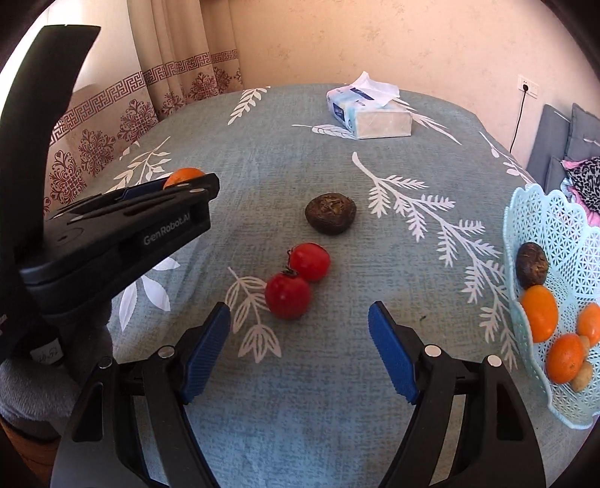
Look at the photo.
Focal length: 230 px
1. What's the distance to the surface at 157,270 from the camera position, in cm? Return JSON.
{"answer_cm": 18}
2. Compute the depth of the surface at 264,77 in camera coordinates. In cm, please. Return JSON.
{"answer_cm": 89}
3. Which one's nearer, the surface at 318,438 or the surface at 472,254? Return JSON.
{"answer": "surface at 318,438"}
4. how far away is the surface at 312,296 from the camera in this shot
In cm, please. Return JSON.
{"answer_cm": 15}
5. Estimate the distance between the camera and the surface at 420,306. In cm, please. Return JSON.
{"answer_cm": 14}
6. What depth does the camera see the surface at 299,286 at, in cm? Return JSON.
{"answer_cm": 14}
